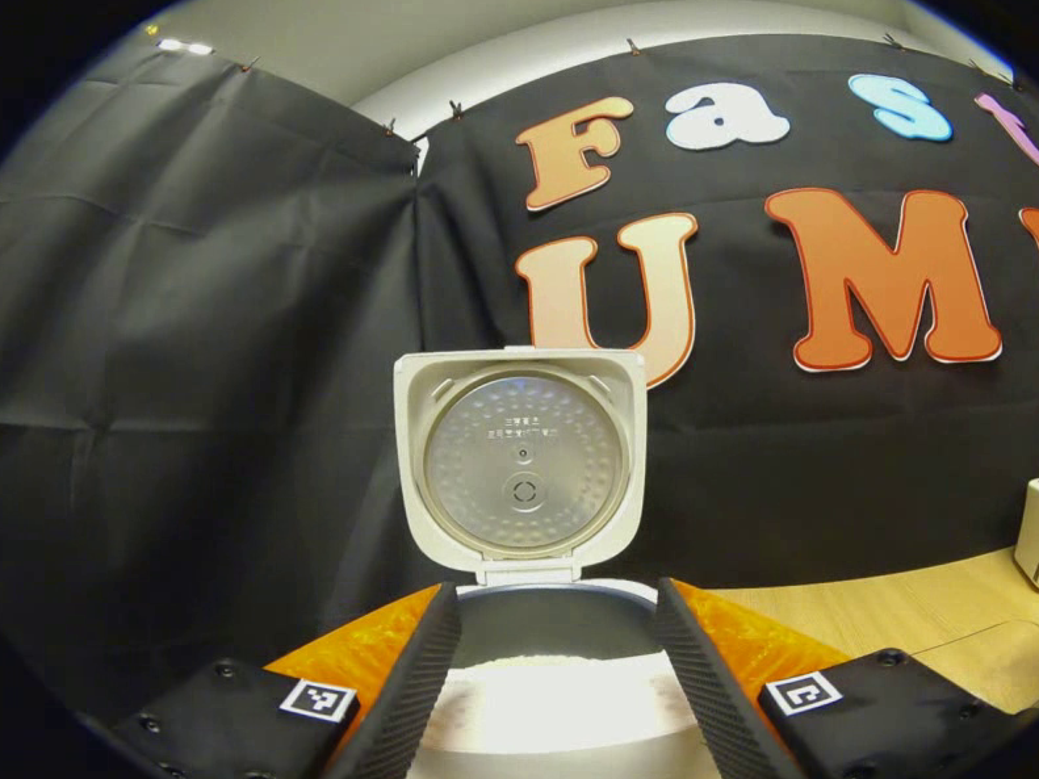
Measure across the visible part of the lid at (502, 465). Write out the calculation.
Physical size ≈ 23.8 cm
Edges: (399, 469), (643, 460)
Size in pixels = √((643 − 399)² + (469 − 460)²) = 244 px
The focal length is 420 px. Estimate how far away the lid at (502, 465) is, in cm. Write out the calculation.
Distance = focal length × physical size ÷ size in pixels = 420 × 23.8 ÷ 244 = 41.0 cm
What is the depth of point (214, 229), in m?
0.502
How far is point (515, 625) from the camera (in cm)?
36.4
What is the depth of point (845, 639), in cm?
35.6
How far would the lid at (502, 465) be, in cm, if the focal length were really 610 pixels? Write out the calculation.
Distance = focal length × physical size ÷ size in pixels = 610 × 23.8 ÷ 244 = 59.5 cm
